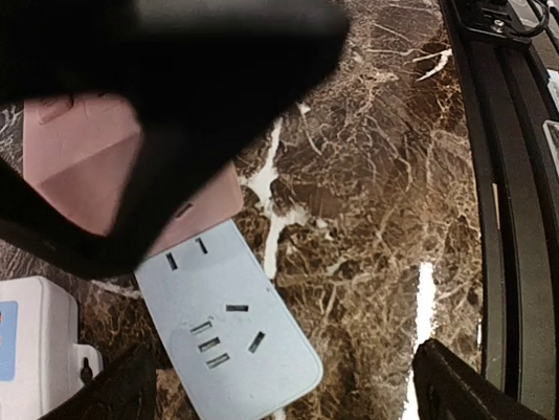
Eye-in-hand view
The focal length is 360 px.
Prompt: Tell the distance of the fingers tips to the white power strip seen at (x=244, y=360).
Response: The white power strip seen at (x=244, y=360) is 2.0 cm away.

